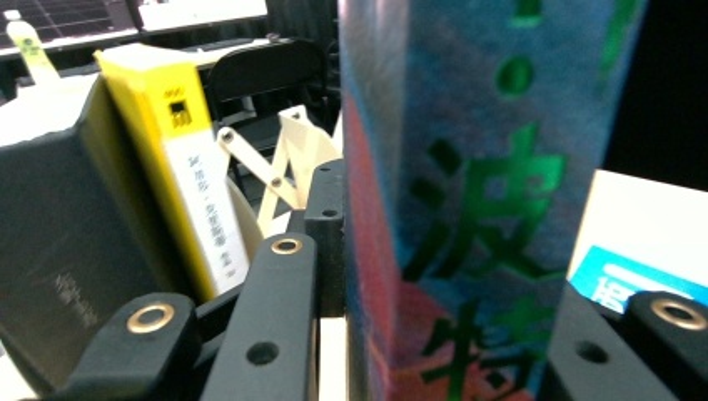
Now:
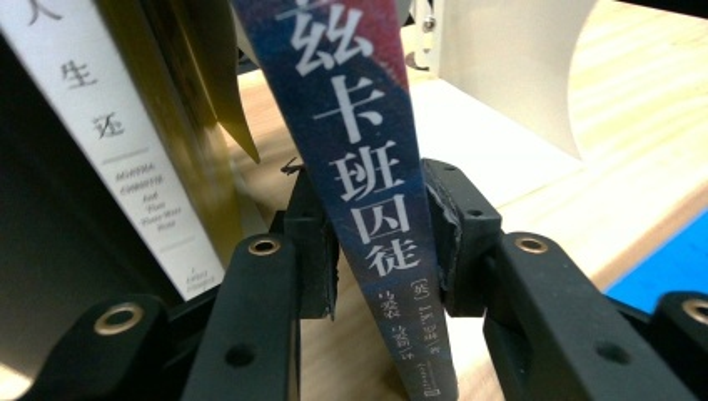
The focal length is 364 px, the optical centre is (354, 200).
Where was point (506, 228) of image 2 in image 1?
hidden
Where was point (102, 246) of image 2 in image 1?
on the gripper
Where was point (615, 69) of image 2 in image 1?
hidden
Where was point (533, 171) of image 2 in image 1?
hidden
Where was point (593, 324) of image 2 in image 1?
on the gripper
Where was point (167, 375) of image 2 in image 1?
on the gripper
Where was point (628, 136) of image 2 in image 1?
hidden
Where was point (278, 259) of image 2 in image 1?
on the gripper
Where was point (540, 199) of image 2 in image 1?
hidden
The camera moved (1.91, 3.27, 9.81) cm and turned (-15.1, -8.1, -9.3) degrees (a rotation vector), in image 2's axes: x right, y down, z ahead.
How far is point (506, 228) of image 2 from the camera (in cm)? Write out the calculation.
In image 1: hidden, so can't triangulate
Estimated depth ≈ 17.8 cm
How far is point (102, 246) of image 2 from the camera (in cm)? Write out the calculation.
In image 1: it moves with the camera, so can't triangulate
Estimated depth ≈ 8.4 cm
